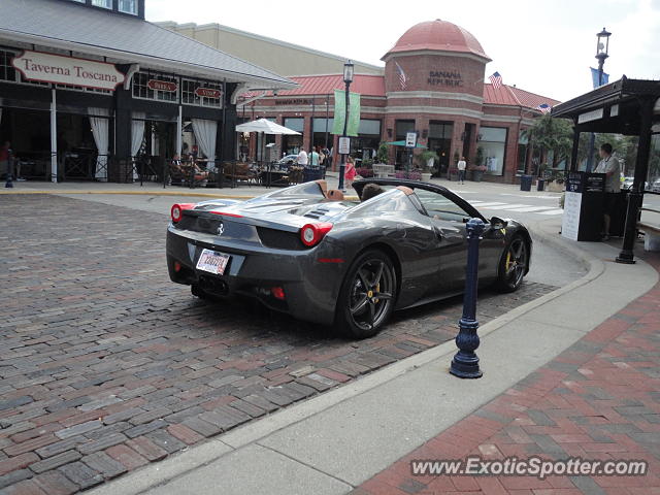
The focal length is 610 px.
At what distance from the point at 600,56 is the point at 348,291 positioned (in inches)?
654

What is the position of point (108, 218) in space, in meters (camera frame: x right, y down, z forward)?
(-4.48, -0.59, 12.27)

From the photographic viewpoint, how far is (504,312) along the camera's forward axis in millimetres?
6324

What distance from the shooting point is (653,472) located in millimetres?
3041

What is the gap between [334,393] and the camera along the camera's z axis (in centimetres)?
390

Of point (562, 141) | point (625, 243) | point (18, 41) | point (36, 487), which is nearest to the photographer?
point (36, 487)

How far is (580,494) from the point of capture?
2836 millimetres

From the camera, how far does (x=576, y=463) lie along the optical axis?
311 centimetres

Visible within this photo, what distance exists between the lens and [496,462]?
10.1 feet

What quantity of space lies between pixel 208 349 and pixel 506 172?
151 ft

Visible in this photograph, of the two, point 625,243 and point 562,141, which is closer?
point 625,243

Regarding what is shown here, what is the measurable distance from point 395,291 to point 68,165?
64.3 feet

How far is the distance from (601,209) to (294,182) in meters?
14.7

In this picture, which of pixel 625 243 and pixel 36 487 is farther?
pixel 625 243

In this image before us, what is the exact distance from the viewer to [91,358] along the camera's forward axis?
4.38m

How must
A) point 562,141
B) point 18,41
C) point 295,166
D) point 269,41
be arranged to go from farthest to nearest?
1. point 269,41
2. point 562,141
3. point 295,166
4. point 18,41

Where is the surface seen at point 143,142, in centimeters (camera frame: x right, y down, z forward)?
(-736, -414, 2395)

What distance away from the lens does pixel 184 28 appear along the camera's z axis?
55.2m

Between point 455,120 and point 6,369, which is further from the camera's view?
point 455,120

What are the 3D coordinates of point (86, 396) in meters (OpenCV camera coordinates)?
(-1.50, 0.92, 3.73)

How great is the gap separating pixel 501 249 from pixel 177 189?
15932 millimetres

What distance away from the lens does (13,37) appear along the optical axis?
56.8ft

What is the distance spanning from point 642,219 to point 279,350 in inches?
375
